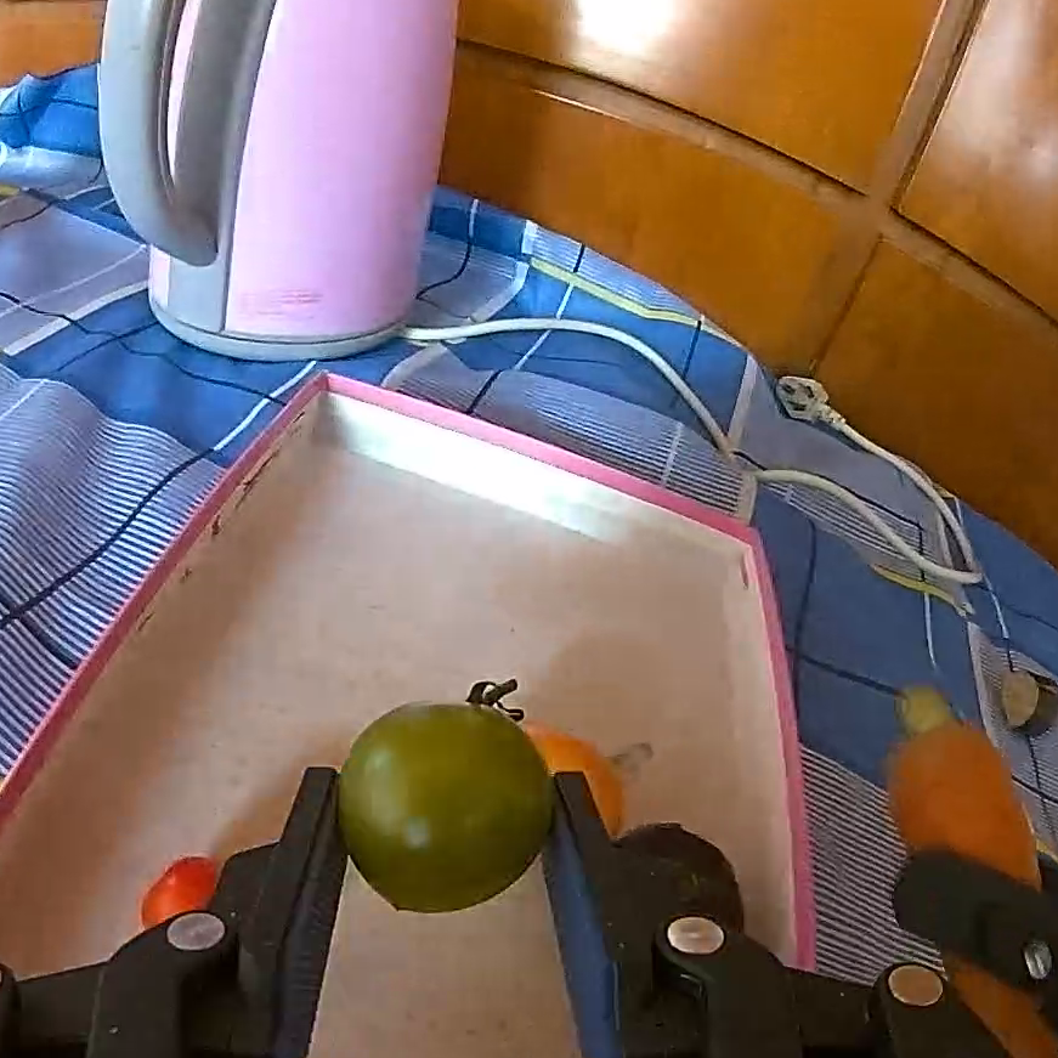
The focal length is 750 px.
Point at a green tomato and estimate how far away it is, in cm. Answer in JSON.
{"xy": [443, 786], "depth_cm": 10.2}
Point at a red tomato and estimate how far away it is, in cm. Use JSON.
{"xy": [187, 884], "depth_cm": 13.8}
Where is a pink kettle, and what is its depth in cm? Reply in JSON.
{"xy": [275, 73], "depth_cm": 24.1}
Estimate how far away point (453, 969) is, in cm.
16.2
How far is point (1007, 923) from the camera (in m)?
0.09
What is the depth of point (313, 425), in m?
0.28
